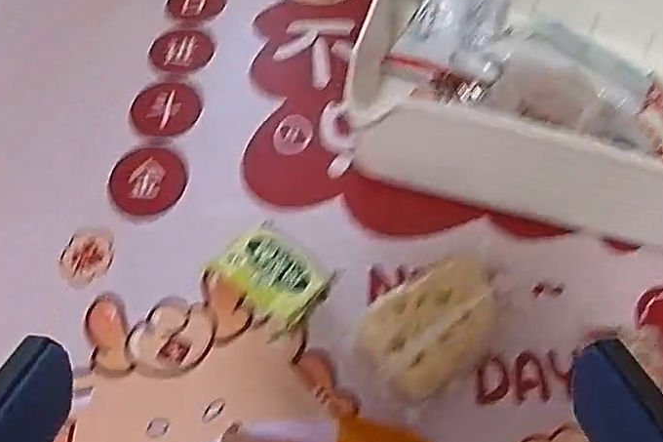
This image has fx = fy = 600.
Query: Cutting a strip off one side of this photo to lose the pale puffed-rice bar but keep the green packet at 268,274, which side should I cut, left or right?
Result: right
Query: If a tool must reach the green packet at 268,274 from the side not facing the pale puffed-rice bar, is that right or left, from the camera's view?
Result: left
